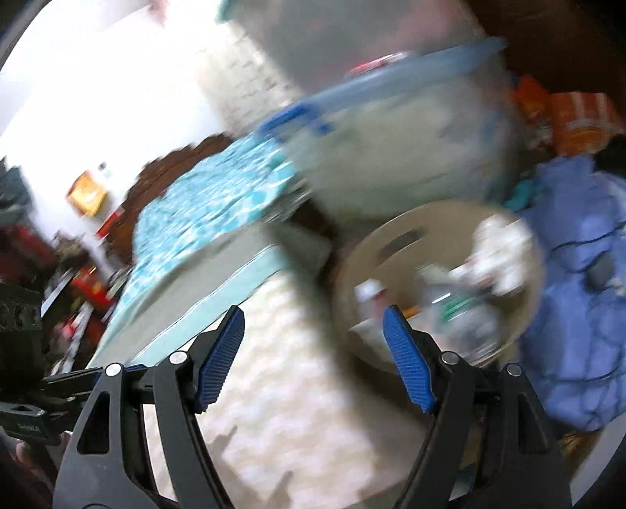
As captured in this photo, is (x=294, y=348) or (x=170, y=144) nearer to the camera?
(x=294, y=348)

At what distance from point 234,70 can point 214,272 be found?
1715 mm

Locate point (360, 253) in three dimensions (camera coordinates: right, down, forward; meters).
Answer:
(0.058, 0.002, 0.294)

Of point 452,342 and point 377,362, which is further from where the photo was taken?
point 377,362

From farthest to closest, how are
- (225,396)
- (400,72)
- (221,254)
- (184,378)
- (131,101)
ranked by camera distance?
(131,101), (221,254), (225,396), (400,72), (184,378)

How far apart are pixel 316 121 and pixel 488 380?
1.019 ft

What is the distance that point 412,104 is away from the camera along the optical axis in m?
0.208

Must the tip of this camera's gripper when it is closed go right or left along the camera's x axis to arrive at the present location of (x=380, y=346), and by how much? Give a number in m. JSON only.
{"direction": "right", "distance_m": 0.060}

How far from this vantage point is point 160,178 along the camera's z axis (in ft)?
6.487

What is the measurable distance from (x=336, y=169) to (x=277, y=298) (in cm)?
23.9

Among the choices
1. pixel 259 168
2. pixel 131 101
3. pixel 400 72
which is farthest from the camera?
pixel 131 101

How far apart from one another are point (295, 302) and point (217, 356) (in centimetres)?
18.1

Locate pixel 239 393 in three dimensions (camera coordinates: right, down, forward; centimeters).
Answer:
(-7.3, 13.9, 20.1)

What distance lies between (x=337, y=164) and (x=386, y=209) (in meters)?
0.108

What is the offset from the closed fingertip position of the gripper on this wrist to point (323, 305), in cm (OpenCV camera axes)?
(1.1, 2.6, 15.0)

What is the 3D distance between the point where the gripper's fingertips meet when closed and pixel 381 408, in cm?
9.2

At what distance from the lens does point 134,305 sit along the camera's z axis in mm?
587

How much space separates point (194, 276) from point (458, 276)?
511mm

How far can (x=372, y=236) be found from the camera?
0.982 ft

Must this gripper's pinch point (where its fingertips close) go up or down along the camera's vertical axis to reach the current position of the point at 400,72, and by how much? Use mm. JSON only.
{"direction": "up", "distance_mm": 213}

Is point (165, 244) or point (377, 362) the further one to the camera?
point (165, 244)

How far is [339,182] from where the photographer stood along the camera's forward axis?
0.419m

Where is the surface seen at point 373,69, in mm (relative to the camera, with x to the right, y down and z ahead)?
(67, -204, 206)

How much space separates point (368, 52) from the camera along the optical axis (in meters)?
0.242

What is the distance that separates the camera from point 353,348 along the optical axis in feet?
0.674

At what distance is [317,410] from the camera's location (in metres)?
0.153

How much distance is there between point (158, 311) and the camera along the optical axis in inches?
18.93
